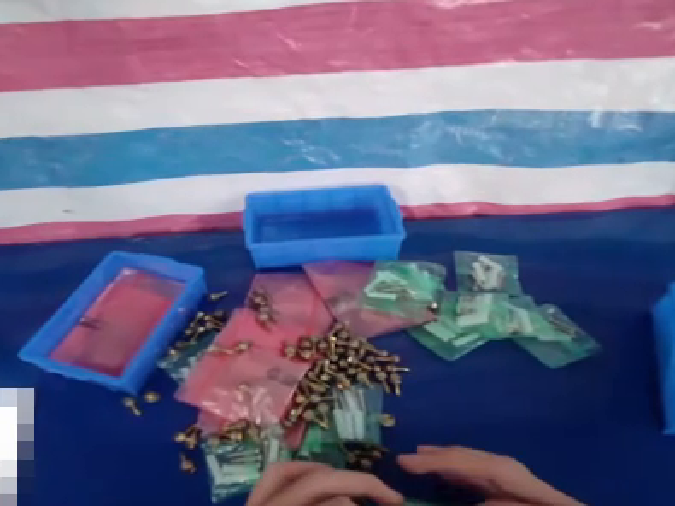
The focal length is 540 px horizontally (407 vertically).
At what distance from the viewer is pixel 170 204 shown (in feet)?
1.79

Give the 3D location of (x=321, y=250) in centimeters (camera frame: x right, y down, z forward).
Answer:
(-1.7, -0.4, 50.7)

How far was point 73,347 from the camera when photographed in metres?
0.43

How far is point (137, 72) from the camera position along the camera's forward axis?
16.82 inches

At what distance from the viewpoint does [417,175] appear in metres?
0.59

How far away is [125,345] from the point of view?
444 millimetres

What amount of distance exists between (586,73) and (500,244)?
26.4 cm

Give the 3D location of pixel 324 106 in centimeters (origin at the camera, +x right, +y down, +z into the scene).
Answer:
(-1.4, -17.6, 47.7)

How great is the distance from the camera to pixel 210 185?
533 millimetres

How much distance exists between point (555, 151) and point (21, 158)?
0.51m

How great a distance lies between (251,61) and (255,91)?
3.5 cm

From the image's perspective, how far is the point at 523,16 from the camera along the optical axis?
16.72 inches

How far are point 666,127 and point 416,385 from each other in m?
0.37

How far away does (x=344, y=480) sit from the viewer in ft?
1.03

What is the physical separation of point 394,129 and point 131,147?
254mm

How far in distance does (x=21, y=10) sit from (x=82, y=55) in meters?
0.06

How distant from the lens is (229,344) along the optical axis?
44.0cm

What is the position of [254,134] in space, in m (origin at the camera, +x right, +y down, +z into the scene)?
(-0.080, -0.149, 0.496)
